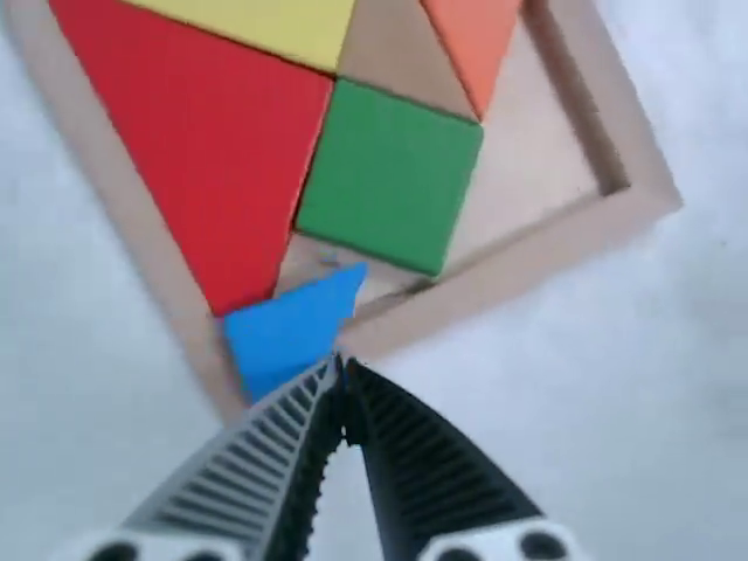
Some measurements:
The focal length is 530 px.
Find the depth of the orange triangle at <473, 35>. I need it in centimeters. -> 11.5 centimeters.
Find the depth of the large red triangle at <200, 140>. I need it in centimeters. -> 11.5 centimeters.
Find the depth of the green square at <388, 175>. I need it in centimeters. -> 11.7 centimeters.
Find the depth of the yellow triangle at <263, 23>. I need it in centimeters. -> 11.2 centimeters.
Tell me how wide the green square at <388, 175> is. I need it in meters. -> That'd be about 0.034 meters.
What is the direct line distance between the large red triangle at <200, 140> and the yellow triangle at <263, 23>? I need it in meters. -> 0.028 meters or so.
